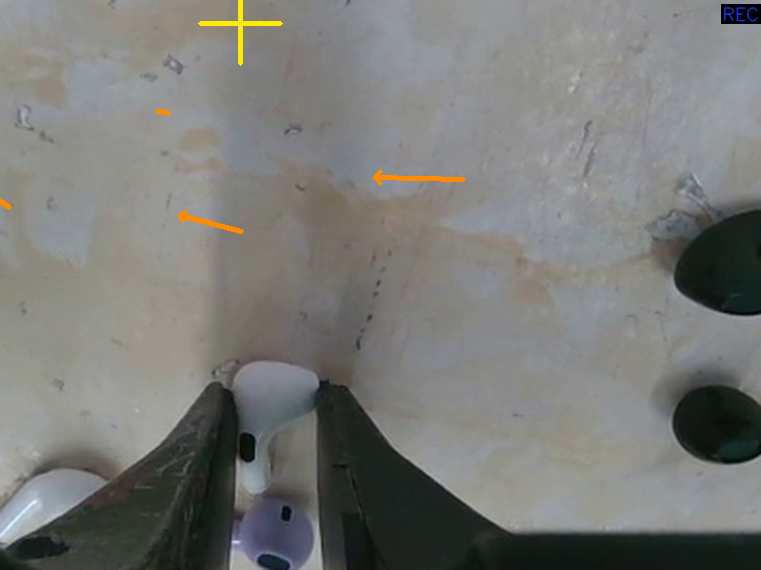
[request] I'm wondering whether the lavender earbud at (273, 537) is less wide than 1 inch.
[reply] yes
